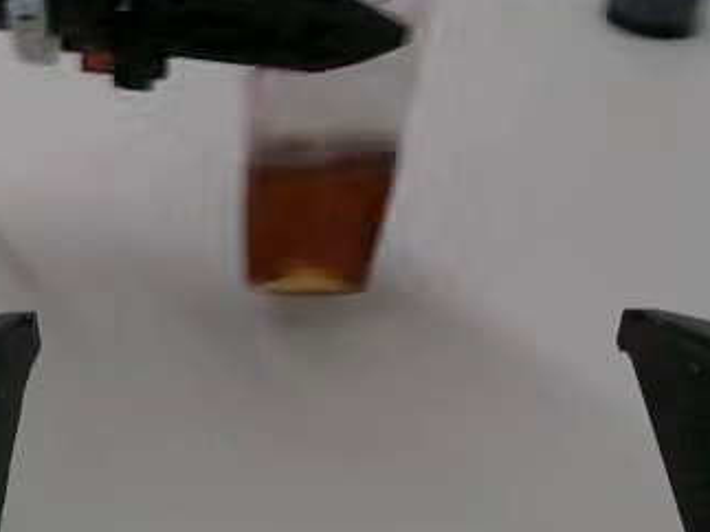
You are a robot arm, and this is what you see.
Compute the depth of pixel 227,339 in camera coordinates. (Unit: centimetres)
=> 36.5 centimetres
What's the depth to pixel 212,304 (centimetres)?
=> 38.0 centimetres
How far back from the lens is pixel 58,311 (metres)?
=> 0.368 metres
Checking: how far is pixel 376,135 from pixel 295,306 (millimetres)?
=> 101 millimetres
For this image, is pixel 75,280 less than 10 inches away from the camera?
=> no
